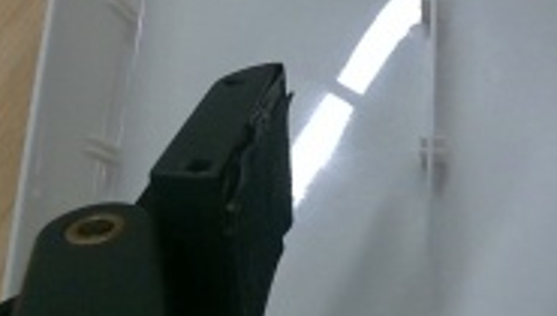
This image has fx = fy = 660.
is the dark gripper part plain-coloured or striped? it's plain, with no stripes on it.
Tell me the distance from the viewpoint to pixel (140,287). Approx. 7.1 cm.
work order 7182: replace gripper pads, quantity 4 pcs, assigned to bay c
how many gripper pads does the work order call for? the work order calls for 4 pcs.
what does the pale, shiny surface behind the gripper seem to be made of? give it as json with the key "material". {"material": "plastic"}
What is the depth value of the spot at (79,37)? Approx. 16.3 cm.
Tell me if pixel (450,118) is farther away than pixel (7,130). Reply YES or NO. NO.
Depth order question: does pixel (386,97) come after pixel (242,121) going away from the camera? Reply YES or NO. YES.
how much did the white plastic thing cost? i can't tell what it cost from a photo.
